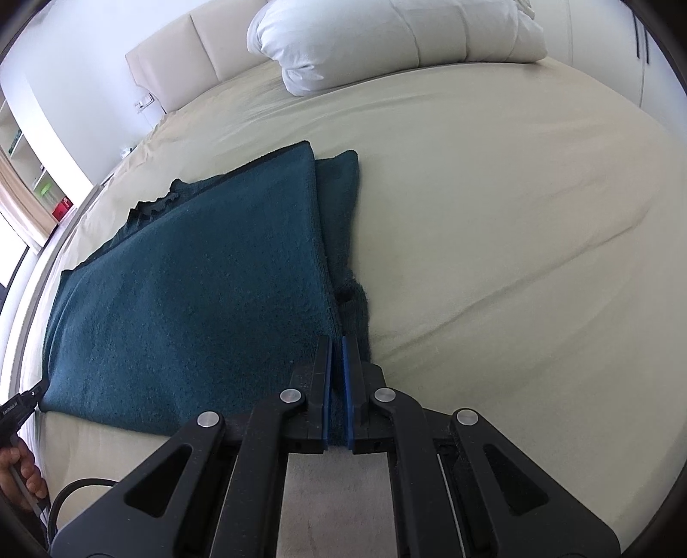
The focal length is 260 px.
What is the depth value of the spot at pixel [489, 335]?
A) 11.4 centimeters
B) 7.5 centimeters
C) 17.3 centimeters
A
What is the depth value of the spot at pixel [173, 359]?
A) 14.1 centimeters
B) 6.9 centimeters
A
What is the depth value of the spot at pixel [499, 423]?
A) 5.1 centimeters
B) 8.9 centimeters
B
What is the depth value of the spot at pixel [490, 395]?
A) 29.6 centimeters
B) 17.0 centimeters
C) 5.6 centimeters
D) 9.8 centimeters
D
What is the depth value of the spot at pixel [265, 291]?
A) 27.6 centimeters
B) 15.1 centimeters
B
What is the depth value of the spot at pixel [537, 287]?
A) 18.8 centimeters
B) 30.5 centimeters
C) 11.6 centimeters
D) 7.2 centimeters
C
